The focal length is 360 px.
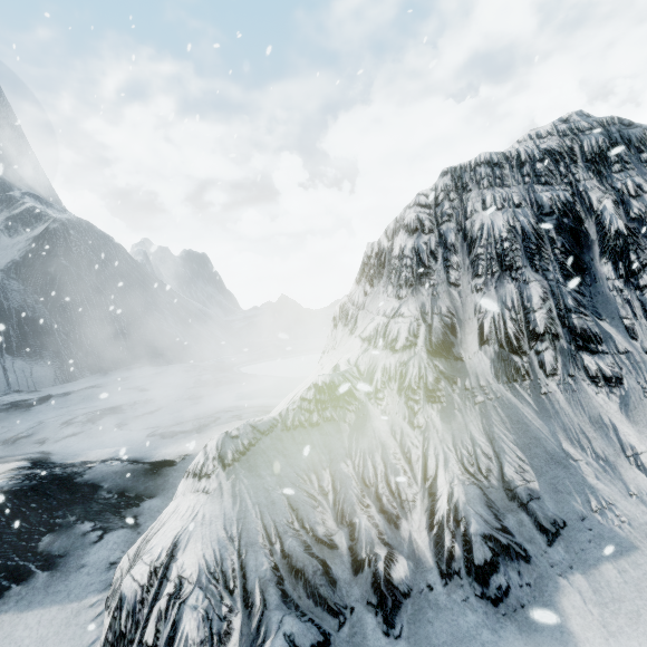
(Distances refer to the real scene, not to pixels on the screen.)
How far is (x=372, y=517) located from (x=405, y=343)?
2.28 m

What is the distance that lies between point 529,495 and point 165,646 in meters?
3.02

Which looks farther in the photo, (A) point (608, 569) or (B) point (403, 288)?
(B) point (403, 288)

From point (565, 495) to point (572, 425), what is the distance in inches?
34.3

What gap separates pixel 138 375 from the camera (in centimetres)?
1608

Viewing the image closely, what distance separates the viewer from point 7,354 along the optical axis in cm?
1690

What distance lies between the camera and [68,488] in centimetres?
471

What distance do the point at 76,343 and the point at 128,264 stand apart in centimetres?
823

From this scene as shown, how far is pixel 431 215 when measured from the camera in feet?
20.2

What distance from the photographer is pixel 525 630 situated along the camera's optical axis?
242cm

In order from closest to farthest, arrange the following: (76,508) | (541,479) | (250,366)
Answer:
1. (541,479)
2. (76,508)
3. (250,366)

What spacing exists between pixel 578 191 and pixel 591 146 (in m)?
0.99

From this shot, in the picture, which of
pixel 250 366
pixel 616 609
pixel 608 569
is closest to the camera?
pixel 616 609

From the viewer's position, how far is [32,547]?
370 centimetres

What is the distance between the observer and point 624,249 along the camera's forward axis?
4.76 meters

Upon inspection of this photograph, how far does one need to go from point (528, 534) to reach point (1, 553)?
16.3 ft

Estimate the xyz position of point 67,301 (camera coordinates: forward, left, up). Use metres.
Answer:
(20.17, 14.47, 1.21)

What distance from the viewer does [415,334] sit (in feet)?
15.5

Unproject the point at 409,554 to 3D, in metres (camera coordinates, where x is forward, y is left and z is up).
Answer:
(2.87, -0.70, -1.87)

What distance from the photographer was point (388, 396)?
4348 mm

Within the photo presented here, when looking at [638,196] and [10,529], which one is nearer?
[10,529]

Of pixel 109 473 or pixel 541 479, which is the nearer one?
pixel 541 479

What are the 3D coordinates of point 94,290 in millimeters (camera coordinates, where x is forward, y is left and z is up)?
(21334, 13700, 1951)
